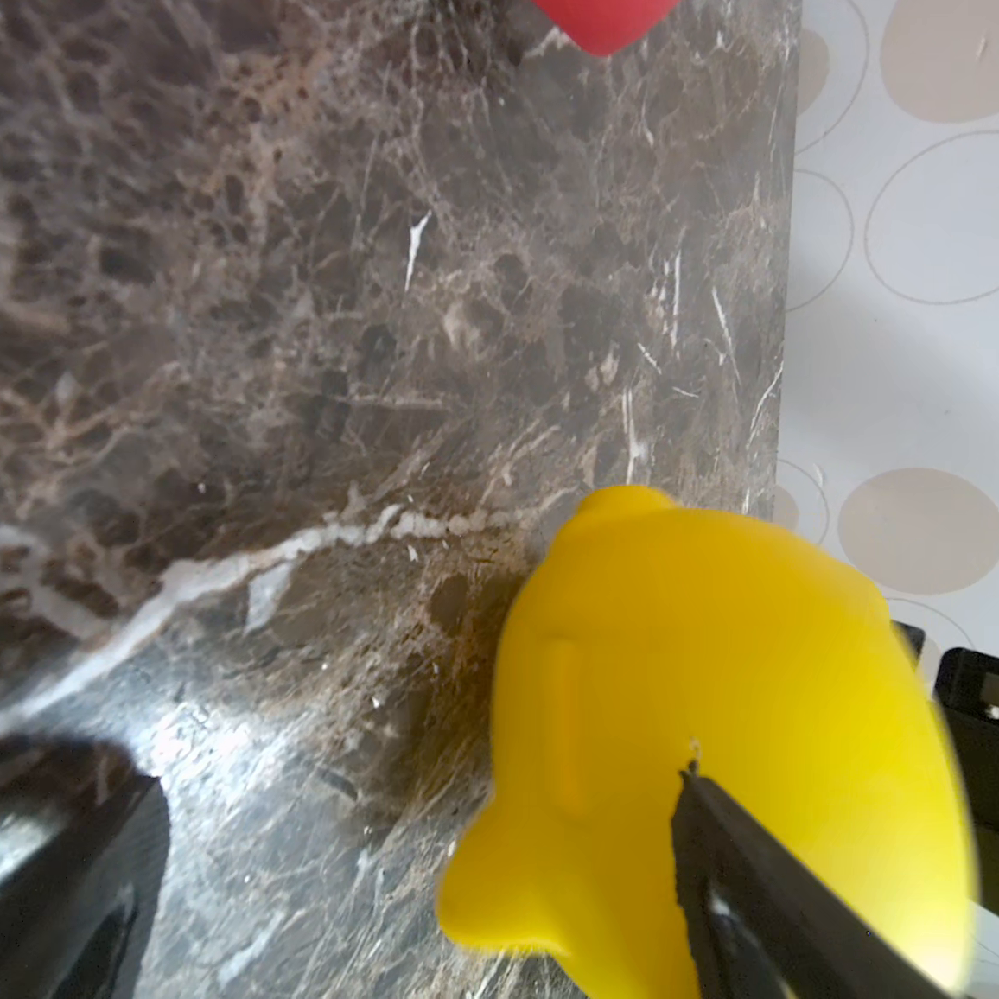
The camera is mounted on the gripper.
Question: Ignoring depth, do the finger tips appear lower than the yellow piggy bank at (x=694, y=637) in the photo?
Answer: yes

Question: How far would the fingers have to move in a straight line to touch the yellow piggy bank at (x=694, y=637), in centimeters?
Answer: 6.6

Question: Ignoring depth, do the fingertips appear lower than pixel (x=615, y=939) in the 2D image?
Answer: no

